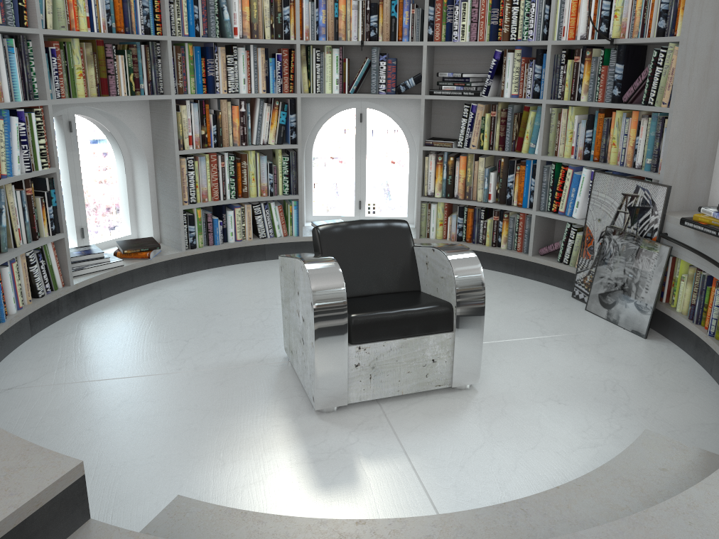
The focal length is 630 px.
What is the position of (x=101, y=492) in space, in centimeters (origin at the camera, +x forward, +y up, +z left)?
(230, -80, 93)

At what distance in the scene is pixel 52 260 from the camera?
12.2ft

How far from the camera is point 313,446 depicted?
2584 millimetres

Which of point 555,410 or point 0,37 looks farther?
point 0,37

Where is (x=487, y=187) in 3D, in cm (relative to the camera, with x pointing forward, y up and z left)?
(467, 61, -95)

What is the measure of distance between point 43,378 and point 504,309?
2.66 meters

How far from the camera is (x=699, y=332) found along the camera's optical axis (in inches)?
131

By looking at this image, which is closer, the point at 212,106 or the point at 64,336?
the point at 64,336

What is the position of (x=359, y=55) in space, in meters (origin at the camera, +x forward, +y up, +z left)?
(4.92, 1.69, 0.00)

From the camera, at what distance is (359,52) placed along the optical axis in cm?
491

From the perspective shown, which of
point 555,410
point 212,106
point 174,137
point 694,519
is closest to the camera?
point 694,519

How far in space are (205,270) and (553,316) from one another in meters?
2.51

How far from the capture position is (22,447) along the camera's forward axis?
1.66 m

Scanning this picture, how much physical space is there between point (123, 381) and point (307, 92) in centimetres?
261

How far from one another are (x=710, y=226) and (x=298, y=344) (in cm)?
213

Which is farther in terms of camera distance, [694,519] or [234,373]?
[234,373]

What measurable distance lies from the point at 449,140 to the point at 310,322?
8.27 feet

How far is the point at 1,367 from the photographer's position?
3204mm

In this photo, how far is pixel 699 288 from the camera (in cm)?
335

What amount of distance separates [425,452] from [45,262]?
2.51 m

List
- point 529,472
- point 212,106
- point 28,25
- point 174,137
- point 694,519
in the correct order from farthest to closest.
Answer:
point 212,106, point 174,137, point 28,25, point 529,472, point 694,519

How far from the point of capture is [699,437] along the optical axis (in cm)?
267

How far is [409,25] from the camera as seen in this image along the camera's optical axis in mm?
4559
